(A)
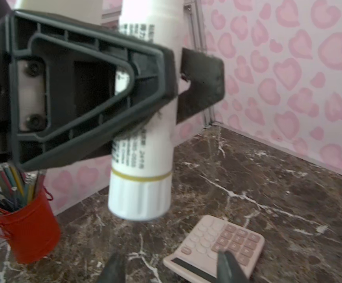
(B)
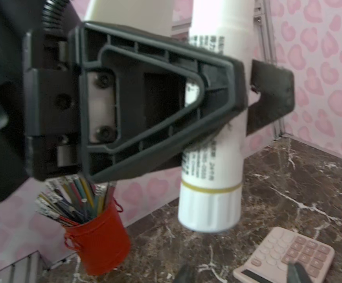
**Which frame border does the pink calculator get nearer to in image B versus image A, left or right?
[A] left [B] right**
B

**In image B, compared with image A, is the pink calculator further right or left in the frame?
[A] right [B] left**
A

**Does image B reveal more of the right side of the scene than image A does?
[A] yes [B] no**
B

